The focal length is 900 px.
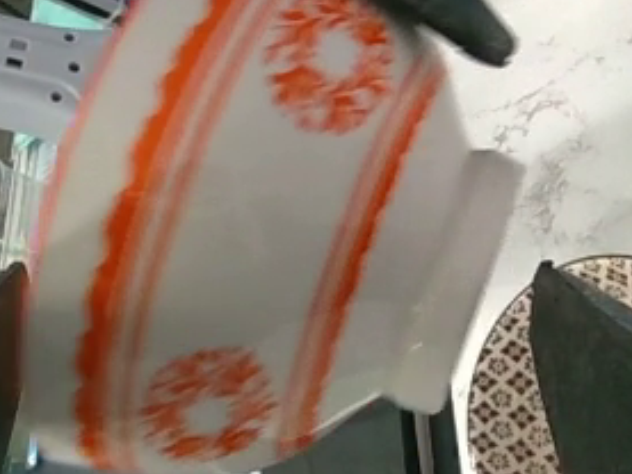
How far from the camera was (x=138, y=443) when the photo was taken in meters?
0.138

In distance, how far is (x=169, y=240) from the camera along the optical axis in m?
0.124

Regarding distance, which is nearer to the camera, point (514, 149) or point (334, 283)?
point (334, 283)

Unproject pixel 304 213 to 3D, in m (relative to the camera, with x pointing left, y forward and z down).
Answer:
(0.002, 0.128, -0.004)

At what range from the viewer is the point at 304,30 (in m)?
0.129

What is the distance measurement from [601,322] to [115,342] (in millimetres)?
67

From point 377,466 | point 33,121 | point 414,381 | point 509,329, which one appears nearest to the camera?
point 414,381

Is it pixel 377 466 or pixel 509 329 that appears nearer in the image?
pixel 509 329

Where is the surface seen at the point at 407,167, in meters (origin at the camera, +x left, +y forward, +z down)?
(-0.014, 0.135, -0.011)

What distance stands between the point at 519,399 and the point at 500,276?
0.095 m

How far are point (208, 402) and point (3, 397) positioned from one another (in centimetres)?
3.1

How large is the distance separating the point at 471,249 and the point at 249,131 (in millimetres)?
44

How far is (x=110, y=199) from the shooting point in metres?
0.123

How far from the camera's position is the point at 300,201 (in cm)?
12.8

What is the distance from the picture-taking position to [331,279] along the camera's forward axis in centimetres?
13.2

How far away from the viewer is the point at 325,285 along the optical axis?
0.434 ft

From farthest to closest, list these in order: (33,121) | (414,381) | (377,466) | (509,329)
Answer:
(377,466)
(33,121)
(509,329)
(414,381)

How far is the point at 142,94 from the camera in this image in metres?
0.122

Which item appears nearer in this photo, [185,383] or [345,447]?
[185,383]

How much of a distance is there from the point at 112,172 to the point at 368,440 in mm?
387

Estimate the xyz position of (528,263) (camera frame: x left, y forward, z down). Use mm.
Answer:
(-103, 440, 12)

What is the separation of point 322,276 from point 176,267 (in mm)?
21

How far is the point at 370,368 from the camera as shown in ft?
0.474
